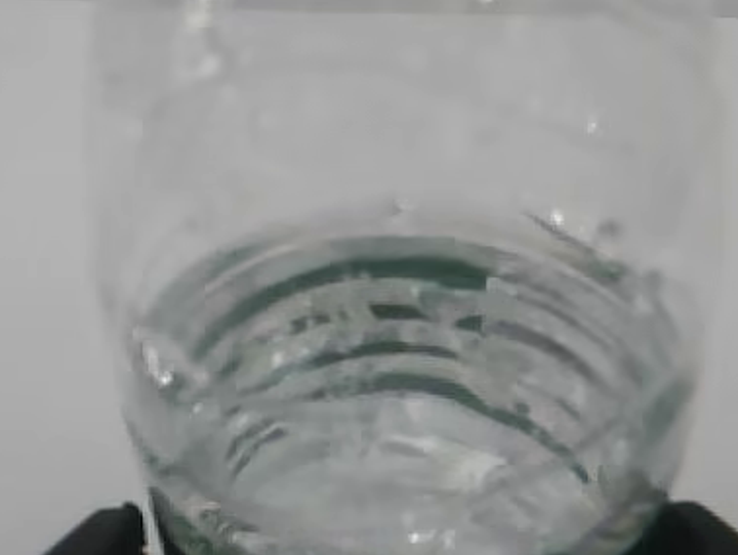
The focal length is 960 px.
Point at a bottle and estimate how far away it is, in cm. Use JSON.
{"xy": [407, 135], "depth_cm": 32.1}
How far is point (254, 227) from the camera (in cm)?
28.1
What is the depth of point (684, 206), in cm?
28.3
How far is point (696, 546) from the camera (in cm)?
10.4
